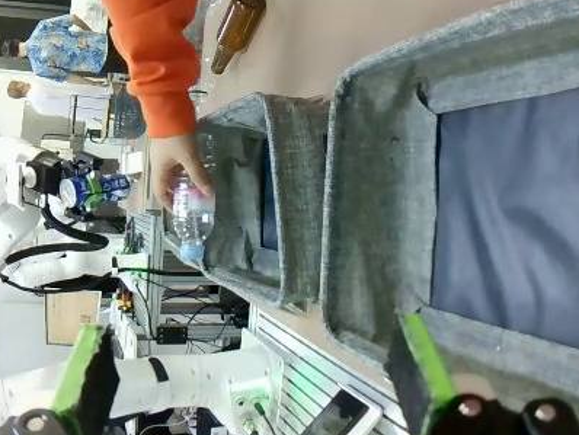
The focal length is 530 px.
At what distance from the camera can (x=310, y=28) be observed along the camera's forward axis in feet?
2.160

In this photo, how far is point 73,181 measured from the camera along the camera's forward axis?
0.889 m

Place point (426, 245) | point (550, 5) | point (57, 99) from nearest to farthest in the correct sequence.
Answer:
point (550, 5) → point (426, 245) → point (57, 99)

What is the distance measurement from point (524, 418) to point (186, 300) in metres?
2.619

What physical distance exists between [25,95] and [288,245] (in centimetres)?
509.4

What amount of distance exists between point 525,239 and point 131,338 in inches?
96.62

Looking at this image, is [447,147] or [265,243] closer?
[447,147]

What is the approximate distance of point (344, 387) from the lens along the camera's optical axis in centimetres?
78.1

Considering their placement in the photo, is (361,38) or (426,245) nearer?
(426,245)

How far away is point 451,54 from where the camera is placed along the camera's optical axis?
341 mm

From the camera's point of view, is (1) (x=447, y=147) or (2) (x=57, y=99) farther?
(2) (x=57, y=99)

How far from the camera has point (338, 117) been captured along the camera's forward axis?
419 mm

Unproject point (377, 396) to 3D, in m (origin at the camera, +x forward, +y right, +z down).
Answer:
(0.725, 0.130, 0.259)

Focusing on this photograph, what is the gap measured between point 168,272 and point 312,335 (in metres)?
1.828

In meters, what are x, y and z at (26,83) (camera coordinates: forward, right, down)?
(4.668, -2.622, -1.325)

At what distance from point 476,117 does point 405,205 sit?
10.3 cm

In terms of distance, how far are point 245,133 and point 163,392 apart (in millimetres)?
524

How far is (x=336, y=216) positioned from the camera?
0.426 m

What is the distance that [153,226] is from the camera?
7.811 ft

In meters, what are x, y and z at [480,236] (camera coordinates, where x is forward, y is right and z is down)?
(0.377, 0.144, 0.016)

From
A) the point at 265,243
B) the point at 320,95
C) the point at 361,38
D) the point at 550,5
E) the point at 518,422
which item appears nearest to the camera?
the point at 518,422

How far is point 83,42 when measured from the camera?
11.886 ft

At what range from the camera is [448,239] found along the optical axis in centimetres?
40.9
